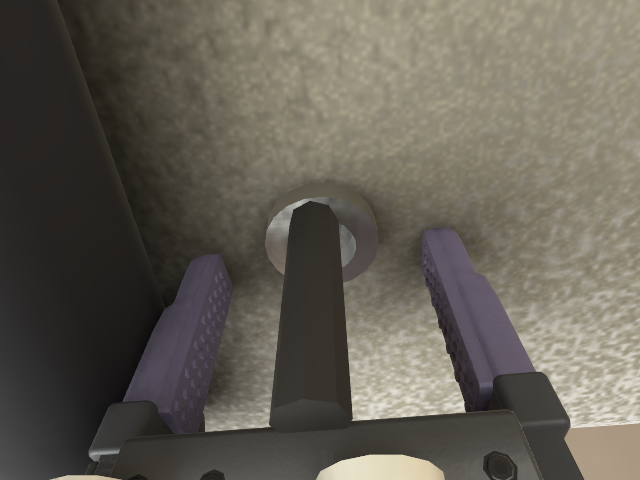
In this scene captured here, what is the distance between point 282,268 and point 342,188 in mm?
31

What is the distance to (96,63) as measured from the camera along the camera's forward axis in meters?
0.092

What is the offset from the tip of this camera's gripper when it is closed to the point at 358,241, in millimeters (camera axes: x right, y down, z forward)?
(10, -6, -17)

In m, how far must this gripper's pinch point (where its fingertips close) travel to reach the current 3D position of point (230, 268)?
0.032

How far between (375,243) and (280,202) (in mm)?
31

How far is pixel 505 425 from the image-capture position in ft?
0.203

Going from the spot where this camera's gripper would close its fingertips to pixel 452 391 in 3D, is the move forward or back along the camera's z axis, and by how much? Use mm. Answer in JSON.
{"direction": "forward", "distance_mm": 49}

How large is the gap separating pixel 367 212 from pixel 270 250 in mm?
31

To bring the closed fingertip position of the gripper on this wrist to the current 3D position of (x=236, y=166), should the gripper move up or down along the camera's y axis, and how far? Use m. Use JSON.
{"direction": "up", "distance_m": 0.028}

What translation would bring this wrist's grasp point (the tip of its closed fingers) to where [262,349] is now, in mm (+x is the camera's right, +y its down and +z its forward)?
(-25, 39, 30)

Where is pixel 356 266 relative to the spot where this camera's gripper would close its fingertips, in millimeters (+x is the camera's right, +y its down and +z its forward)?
(10, 1, -11)

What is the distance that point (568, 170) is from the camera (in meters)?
0.110

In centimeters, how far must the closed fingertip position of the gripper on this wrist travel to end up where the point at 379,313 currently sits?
3.4

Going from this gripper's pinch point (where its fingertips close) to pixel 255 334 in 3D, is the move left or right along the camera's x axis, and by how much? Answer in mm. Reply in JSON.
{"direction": "left", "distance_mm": 27}

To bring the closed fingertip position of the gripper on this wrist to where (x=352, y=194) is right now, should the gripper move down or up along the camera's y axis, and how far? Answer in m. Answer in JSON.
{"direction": "up", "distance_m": 0.020}

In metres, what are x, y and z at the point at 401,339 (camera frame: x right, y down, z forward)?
(0.033, 0.040, 0.156)

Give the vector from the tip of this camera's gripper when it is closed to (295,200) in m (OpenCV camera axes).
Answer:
(-0.008, -0.018, -0.024)

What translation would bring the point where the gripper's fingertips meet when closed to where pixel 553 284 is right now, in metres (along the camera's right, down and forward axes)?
(0.083, 0.009, 0.007)

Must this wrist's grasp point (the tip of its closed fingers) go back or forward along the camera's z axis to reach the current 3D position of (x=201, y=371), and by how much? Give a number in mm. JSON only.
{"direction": "back", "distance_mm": 29}

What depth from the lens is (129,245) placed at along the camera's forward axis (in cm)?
9.6
